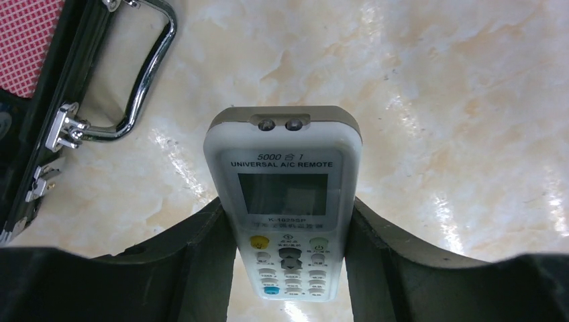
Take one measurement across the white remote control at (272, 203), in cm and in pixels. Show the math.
Real size ≈ 4.8 cm
Endpoints: (221, 203), (353, 203)
Apparent size = 353 - 221 = 132 px
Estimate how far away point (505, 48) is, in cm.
21.7
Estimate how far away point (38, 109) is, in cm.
16.4
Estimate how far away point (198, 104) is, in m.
0.21
